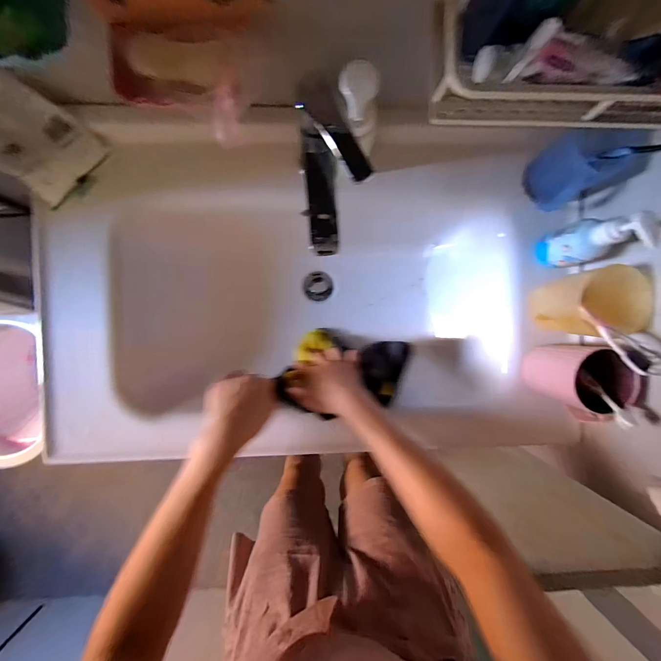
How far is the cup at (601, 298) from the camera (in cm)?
40.3
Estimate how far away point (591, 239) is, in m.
0.370
